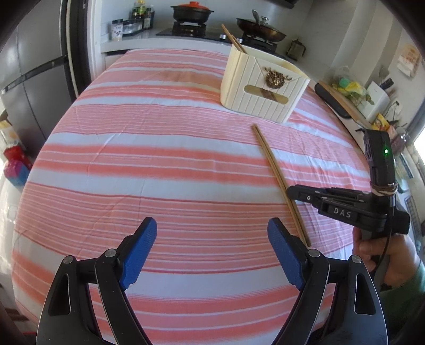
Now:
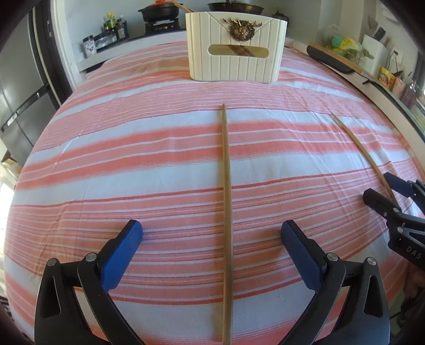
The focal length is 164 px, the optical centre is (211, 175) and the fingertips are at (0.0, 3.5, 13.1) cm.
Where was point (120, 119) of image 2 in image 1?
[165, 130]
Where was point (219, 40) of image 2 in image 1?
[255, 82]
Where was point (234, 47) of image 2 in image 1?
[264, 91]
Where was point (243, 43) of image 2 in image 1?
[272, 90]
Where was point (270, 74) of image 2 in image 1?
[283, 117]
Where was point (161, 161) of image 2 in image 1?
[207, 178]
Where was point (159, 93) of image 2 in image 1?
[196, 113]
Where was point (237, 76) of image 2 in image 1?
[258, 113]
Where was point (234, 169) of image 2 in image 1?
[252, 192]
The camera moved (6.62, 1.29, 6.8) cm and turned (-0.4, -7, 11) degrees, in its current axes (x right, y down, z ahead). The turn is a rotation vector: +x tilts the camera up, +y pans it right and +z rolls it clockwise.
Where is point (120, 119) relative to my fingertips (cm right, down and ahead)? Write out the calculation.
Match in image 1: (165, 130)
Lens distortion: too large to triangulate
Depth by eye ≈ 18.6 cm
Right of the camera ≈ -12.0 cm
Down from the camera ≈ -7.4 cm
Offset = (right, down, depth) − fingertips = (-12.0, -7.4, 18.6) − (0.0, 3.5, 13.1) = (-12.0, -10.9, 5.5) cm
If I closed now, would that point be between the fingertips? no
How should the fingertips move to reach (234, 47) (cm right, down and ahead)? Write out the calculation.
Match in image 1: (264, 91)
Lens distortion: noticeable, but triangulation still works here
Without the rotation = (264, 91) rotated by (0.4, 7, -11) degrees = (269, 75)
Disparity in x = 269 − 234 = 35 px
Pixels from centre = 269 − 211 = 58 px
Depth = (focal length × move right − pixels from centre × move ahead) / disparity = (164 × 6.62 − 58 × 6.8) / 35 = (1085.68 − 394.4) / 35 = 691.28 / 35 = 19.8 cm
Right of the camera ≈ 3.8 cm
Down from the camera ≈ -20.2 cm
Offset = (right, down, depth) − fingertips = (3.8, -20.2, 19.8) − (0.0, 3.5, 13.1) = (3.8, -23.7, 6.7) cm
If I closed now, would that point be between the fingertips? no
